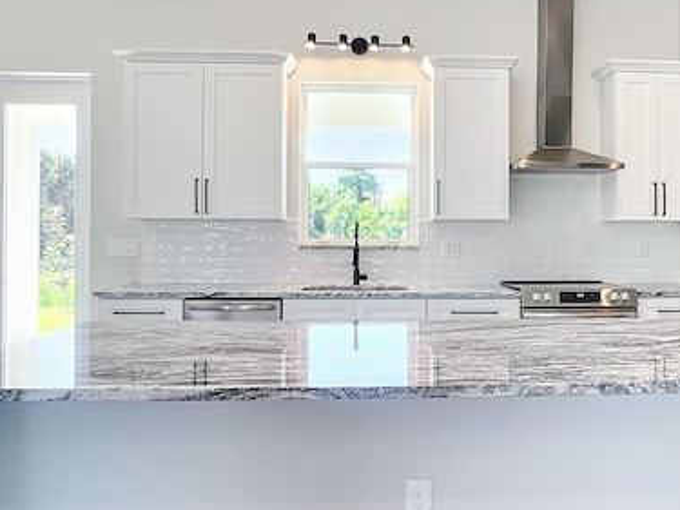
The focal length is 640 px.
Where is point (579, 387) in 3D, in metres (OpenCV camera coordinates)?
(0.57, 0.31, 1.49)

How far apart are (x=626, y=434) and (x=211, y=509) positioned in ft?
4.12

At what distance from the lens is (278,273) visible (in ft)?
14.9

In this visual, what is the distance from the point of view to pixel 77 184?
474 centimetres

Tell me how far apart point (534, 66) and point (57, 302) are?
3.76 m

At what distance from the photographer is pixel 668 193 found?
13.4 feet

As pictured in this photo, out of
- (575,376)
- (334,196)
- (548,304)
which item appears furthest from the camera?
(334,196)

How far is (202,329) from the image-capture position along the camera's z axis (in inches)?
94.5

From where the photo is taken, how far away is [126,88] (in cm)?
416

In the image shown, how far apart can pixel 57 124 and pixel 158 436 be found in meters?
3.44

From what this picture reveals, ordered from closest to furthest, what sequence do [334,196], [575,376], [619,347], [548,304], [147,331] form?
[575,376] → [619,347] → [147,331] → [548,304] → [334,196]

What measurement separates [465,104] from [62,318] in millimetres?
3173

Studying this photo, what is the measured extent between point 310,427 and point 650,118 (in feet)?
10.9

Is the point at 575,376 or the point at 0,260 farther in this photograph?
the point at 0,260

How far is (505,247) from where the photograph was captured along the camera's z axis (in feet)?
14.6

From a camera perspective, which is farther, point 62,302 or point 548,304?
point 62,302

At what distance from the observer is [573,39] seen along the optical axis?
14.1ft

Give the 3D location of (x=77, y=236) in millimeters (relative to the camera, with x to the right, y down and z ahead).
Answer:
(-1818, -141, 4759)

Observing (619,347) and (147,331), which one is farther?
(147,331)

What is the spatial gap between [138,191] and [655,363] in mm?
3377

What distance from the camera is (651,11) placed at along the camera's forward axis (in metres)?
4.31

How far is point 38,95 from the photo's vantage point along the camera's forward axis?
185 inches

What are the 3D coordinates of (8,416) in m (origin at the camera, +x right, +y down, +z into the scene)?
(-0.94, 0.46, 2.01)
